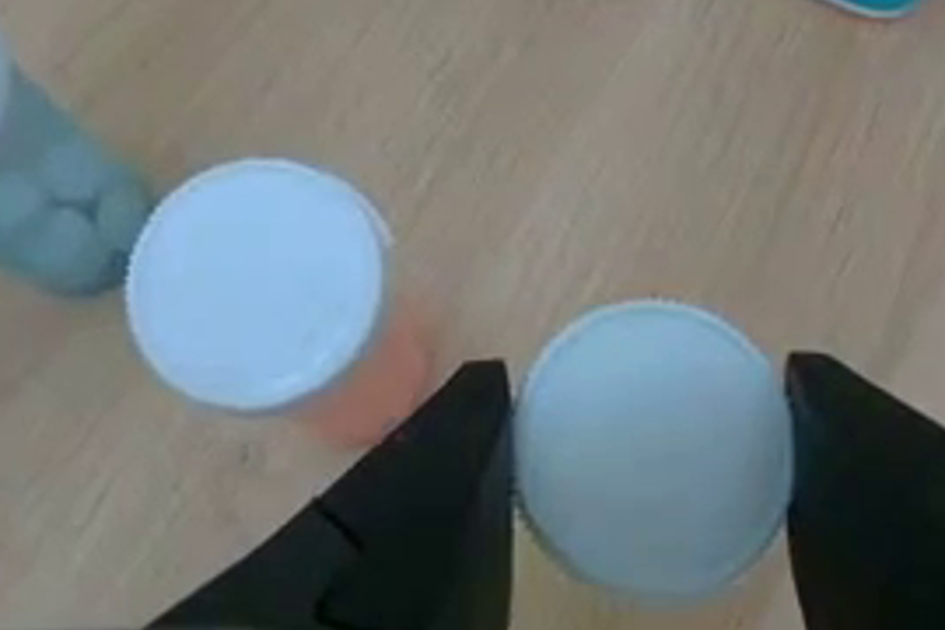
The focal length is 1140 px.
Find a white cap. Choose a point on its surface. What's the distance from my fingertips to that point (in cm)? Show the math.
Where the fingertips would meet: pixel (637, 418), depth ~ 11.0 cm
White cap: pixel (649, 421), depth ~ 10.3 cm
Forward = object depth - fingertip depth = 10.3 - 11.0 = -0.7 cm
Right of the fingertips ~ 0.1 cm
Down from the fingertips ~ -0.1 cm
Total distance = sqrt(forward**2 + right**2 + down**2) = sqrt((-0.7)**2 + 0.1**2 + (-0.1)**2) = 0.7 cm
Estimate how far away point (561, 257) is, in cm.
17.3
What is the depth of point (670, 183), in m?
0.176
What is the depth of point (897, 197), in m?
0.174
